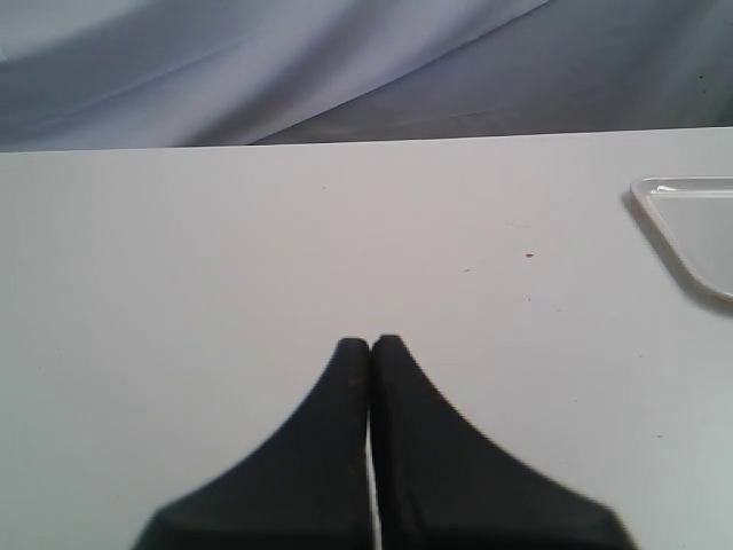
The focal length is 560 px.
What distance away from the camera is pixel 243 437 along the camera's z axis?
1.048 feet

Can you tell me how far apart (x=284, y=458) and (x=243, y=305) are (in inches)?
13.75

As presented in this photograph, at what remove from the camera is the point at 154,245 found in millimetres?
487

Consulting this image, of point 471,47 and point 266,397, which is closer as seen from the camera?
point 266,397

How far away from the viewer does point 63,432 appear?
328 millimetres

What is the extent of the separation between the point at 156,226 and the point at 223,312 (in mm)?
151

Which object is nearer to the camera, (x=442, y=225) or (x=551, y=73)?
(x=442, y=225)

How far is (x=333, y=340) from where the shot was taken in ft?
1.251

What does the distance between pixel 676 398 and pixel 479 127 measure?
2.710ft

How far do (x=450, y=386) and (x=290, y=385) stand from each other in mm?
99

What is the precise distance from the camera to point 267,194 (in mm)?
557

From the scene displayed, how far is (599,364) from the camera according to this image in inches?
13.96

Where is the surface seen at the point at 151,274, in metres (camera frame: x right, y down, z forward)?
(-0.170, 0.020, 0.453)

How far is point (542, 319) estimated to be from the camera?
39.1cm

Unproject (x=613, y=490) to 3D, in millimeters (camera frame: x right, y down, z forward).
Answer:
(124, 121, 285)

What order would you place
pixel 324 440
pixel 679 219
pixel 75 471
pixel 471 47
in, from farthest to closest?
pixel 471 47 → pixel 679 219 → pixel 75 471 → pixel 324 440

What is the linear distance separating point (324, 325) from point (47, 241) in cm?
27.9

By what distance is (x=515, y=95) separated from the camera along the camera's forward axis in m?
1.057

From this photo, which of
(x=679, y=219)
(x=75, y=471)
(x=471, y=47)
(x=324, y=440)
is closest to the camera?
(x=324, y=440)

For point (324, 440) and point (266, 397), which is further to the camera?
point (266, 397)

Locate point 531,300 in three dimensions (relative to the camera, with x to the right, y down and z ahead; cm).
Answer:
(12.1, 3.7, 40.8)

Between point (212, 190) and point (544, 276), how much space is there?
33.1cm

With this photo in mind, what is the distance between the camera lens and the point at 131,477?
302mm
